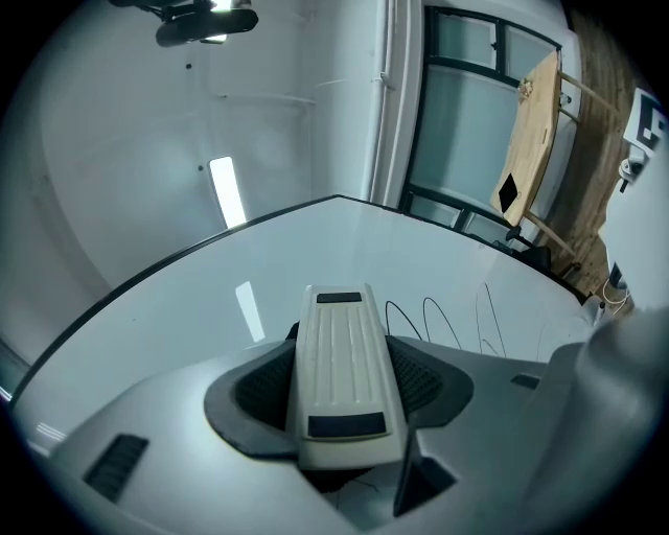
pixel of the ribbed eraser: x=339, y=371
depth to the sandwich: Not found.
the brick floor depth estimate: Not in frame.
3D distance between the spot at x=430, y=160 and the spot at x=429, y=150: 5 inches.
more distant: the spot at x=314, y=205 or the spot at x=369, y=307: The spot at x=314, y=205.
